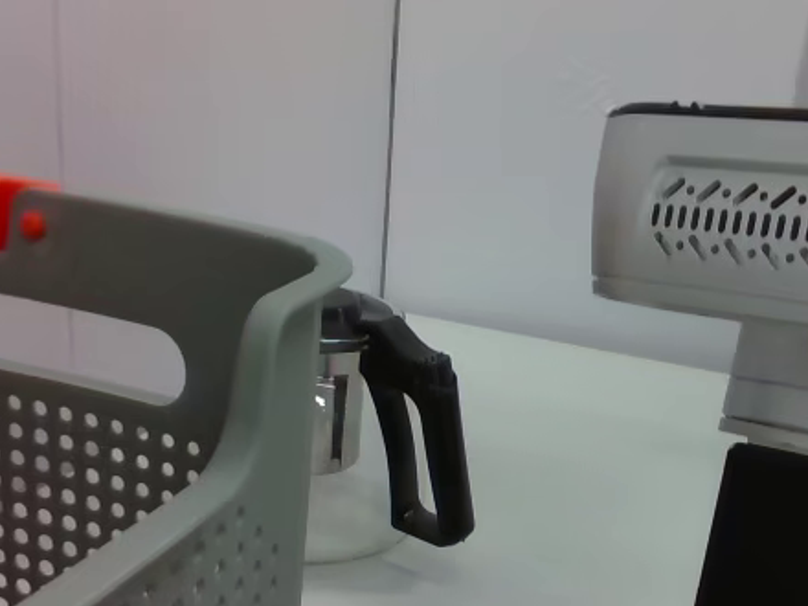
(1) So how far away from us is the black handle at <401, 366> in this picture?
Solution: 50.0 centimeters, roughly.
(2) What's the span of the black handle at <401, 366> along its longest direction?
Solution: I'd guess 10.9 centimeters.
